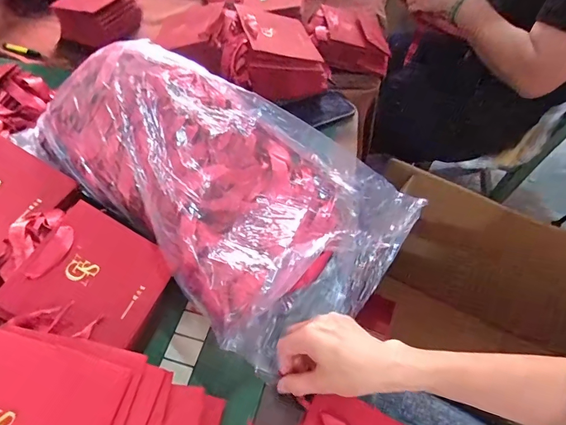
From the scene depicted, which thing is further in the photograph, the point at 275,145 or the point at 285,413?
the point at 275,145

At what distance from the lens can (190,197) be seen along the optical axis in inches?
17.55

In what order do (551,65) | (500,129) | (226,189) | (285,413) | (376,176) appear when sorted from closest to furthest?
(285,413), (226,189), (376,176), (551,65), (500,129)

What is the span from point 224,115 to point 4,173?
0.992ft

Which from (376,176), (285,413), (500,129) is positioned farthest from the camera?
(500,129)

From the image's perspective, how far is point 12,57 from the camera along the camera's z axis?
801 millimetres

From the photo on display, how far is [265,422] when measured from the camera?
427 millimetres

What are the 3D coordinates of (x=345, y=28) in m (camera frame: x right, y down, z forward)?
(0.125, -0.369, 0.780)

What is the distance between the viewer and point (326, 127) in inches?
26.77

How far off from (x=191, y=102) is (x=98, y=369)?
1.095 ft

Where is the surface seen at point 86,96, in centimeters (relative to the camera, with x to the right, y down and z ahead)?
(-27.5, -16.2, 52.6)

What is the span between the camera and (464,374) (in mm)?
370

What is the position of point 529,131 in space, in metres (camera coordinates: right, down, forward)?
(0.549, -0.180, 0.882)

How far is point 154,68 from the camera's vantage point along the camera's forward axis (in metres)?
0.53

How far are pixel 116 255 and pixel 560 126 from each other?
3.080 ft

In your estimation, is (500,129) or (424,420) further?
(500,129)

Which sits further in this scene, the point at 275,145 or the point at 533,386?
the point at 275,145

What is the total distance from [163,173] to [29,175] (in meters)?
0.21

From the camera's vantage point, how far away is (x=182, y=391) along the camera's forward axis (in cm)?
38.4

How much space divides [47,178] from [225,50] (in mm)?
365

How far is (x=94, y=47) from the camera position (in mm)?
888

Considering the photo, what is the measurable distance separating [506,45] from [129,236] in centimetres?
73.3

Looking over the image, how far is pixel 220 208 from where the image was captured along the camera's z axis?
0.48 m
